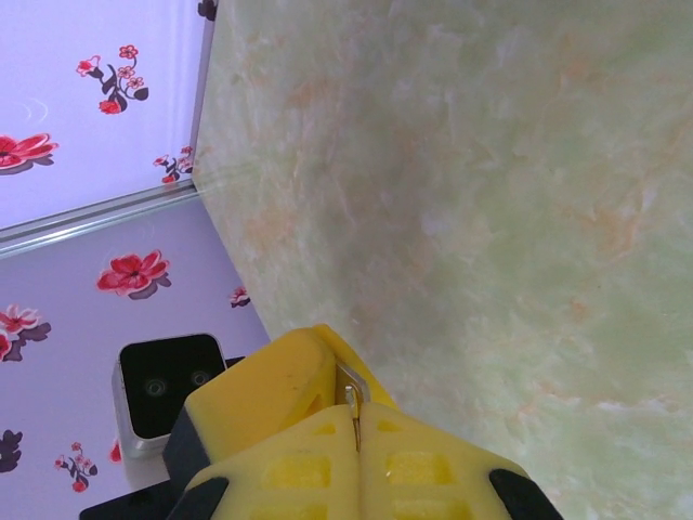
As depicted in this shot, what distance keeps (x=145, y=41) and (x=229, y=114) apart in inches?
4.49

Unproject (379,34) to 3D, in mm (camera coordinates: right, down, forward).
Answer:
(19, -143, 264)

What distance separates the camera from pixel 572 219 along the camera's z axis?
20.7 centimetres

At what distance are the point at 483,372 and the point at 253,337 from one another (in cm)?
56.7

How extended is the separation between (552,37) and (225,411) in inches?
7.78

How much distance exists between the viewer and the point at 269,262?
573 mm

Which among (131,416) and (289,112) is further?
(289,112)

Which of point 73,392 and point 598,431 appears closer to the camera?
point 598,431

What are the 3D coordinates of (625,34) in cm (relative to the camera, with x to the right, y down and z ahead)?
(10.7, -8.8, 16.2)

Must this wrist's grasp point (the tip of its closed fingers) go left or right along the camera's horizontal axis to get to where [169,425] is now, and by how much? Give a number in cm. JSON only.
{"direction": "left", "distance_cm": 7.0}

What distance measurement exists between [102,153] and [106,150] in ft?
0.033

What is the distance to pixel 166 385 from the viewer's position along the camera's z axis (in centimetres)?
16.8

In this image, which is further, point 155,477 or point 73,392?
point 73,392

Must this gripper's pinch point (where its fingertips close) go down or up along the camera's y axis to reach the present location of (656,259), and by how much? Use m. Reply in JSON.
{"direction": "up", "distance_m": 0.037}

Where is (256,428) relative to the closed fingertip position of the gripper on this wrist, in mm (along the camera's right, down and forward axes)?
(-23, 1, 1)

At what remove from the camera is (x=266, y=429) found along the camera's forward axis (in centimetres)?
9.3

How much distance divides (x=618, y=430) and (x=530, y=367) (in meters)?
0.056

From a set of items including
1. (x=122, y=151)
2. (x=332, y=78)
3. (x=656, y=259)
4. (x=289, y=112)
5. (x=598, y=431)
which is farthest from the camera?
(x=122, y=151)

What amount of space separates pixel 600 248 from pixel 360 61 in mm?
193

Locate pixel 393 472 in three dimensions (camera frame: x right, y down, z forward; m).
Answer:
(0.007, 0.035, 0.070)

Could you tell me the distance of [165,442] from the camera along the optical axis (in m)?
0.156

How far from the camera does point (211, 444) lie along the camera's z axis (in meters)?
0.095

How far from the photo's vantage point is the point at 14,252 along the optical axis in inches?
26.67

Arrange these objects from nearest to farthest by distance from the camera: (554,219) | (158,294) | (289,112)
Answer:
(554,219) < (289,112) < (158,294)

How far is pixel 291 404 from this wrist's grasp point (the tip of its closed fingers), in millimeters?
16

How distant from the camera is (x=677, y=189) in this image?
0.548 ft

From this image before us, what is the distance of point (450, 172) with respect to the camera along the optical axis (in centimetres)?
25.9
